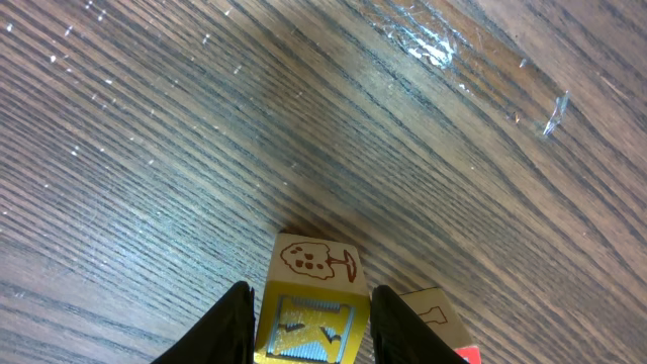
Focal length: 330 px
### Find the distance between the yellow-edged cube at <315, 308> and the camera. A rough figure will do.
It's about 91 mm away.

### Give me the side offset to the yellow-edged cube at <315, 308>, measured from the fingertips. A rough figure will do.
Best guess: 1 mm left.

